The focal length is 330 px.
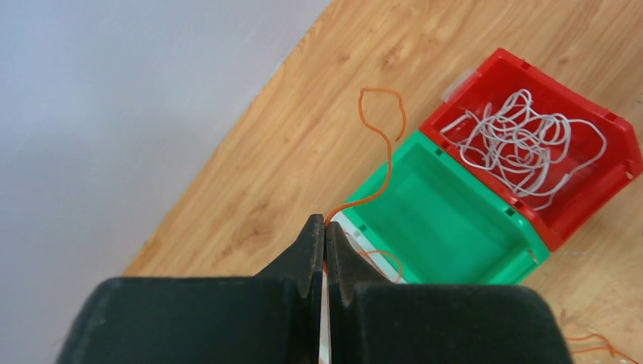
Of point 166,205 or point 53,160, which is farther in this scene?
point 166,205

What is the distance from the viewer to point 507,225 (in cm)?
32.8

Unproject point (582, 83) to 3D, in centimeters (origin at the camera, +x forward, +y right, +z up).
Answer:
(37.5, 29.6, 11.9)

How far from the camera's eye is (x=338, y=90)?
48.3 centimetres

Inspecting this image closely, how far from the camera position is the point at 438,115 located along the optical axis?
345mm

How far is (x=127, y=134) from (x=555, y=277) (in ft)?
1.732

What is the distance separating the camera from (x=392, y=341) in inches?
1.22

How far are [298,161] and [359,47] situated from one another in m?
0.193

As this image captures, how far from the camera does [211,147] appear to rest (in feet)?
1.741

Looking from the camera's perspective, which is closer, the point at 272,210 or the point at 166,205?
the point at 272,210

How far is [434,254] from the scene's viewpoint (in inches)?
15.37

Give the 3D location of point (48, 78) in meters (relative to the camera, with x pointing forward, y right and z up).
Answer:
(0.317, -0.274, 0.105)

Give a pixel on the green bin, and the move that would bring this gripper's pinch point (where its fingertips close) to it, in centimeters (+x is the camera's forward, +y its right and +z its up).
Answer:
[455, 223], offset (24.1, 15.4, -2.7)

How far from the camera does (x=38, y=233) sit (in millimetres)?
407

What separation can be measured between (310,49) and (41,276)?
1.660 feet

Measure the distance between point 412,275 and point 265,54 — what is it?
0.377 metres

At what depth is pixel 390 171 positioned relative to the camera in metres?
0.357
